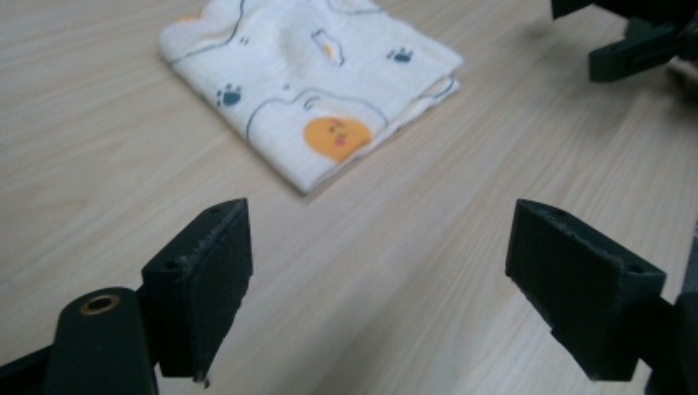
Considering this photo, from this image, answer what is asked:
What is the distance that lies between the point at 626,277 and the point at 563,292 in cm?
1.6

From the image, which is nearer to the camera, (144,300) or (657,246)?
(144,300)

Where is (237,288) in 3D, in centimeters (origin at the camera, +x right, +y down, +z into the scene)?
(-2.8, 2.3, 8.9)

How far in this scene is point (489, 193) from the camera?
197 millimetres

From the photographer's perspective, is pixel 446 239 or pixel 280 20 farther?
pixel 280 20

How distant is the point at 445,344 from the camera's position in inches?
5.77

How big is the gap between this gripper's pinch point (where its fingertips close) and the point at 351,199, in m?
0.070

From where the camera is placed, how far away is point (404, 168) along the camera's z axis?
0.653 ft

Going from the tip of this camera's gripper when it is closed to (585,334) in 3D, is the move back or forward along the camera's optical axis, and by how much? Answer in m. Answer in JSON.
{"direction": "back", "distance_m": 0.042}

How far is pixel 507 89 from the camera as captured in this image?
0.255 meters

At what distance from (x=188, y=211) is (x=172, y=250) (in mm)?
102

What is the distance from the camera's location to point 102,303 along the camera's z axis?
2.56 inches

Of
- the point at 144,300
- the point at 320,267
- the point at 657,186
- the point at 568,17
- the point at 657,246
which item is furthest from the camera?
the point at 568,17

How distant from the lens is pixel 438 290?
0.524 ft

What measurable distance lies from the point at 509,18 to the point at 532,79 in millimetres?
88

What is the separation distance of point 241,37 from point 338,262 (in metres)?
0.158

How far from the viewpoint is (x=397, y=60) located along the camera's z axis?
23.7 centimetres

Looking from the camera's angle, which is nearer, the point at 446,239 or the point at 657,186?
the point at 446,239

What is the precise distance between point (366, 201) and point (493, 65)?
0.555 ft

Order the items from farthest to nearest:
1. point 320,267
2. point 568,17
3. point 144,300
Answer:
point 568,17 > point 320,267 > point 144,300

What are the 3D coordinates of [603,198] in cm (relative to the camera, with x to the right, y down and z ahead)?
(14.7, 0.0, 20.5)

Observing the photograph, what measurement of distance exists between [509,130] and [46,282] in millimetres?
251

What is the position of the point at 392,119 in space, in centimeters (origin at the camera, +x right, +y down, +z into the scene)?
(2.5, -4.5, 20.6)

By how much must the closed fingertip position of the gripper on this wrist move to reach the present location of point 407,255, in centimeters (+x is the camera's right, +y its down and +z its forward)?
(1.8, 2.0, 5.4)

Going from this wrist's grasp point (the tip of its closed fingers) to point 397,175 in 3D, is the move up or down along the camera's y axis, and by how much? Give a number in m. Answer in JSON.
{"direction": "up", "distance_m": 0.020}

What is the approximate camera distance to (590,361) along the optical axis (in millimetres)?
69

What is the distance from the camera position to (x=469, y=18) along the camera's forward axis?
1.011ft
